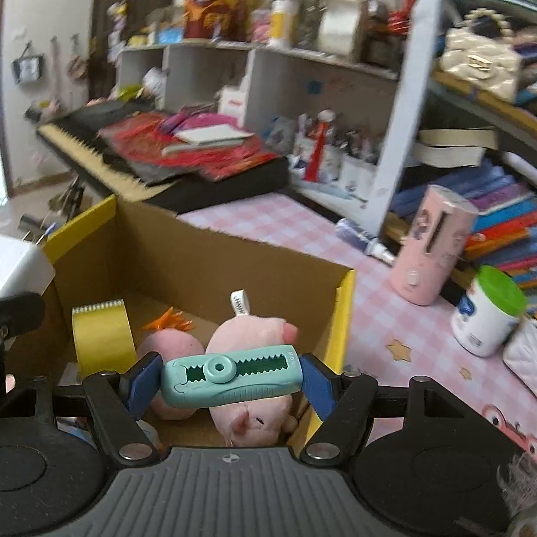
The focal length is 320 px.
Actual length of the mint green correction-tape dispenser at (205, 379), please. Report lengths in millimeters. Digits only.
61
